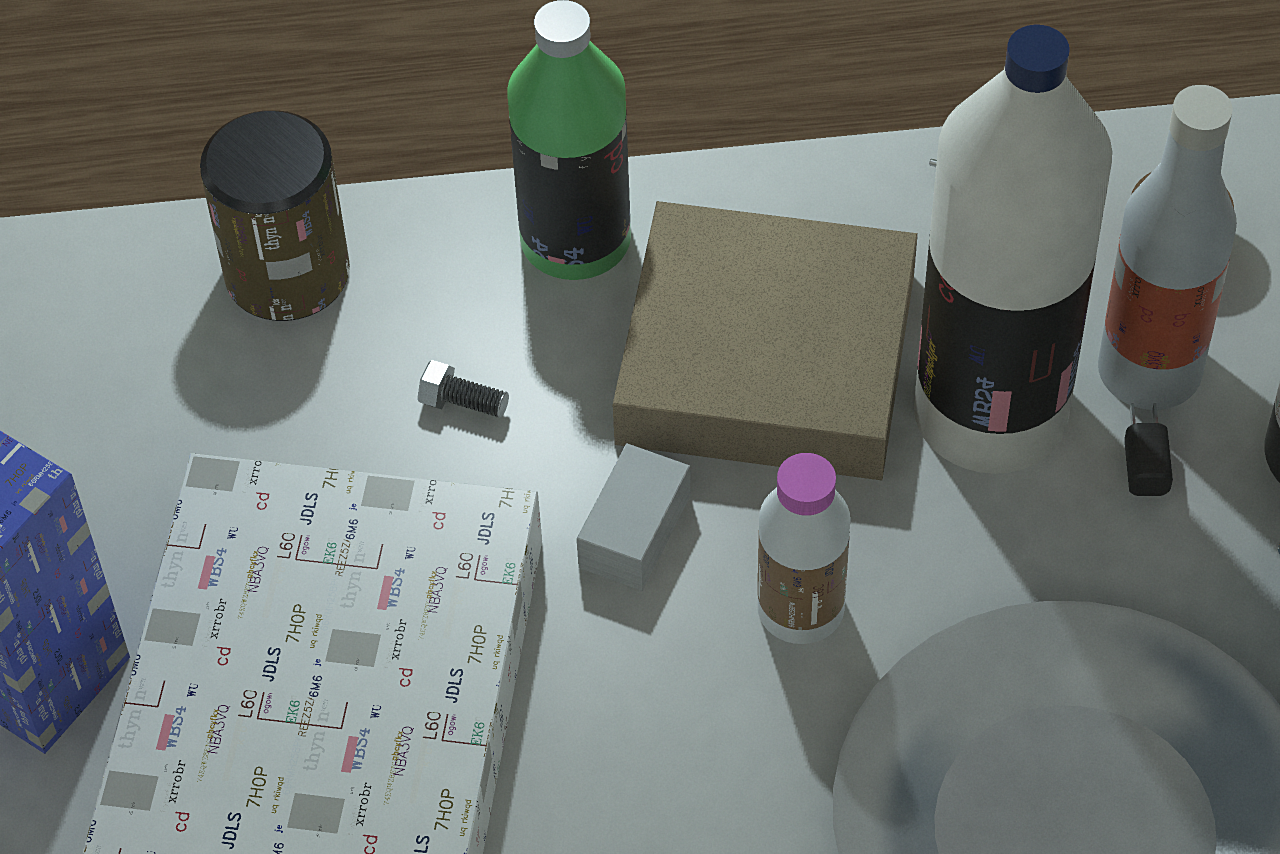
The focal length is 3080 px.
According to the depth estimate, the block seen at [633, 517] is 6 feet from the camera.
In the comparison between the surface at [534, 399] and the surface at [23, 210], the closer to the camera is the surface at [534, 399].
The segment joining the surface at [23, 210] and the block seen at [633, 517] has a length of 5 feet.
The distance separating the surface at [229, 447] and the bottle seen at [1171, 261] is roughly 2 feet.
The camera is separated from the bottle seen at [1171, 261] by 5 feet.
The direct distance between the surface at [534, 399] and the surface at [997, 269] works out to 1 foot.
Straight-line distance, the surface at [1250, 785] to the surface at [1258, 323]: 1 foot.
